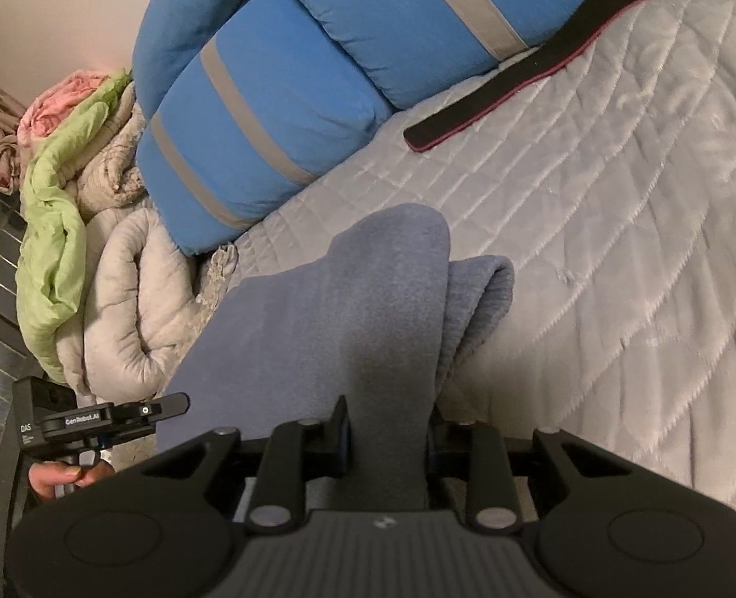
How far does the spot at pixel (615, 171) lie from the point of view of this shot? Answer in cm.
19.9
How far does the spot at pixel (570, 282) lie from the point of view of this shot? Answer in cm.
19.3
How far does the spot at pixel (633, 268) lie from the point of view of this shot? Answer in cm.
16.4
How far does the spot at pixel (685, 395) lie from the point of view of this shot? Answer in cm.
11.6
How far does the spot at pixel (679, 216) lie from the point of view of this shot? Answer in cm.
15.0
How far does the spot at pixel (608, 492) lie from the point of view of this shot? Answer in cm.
5.4
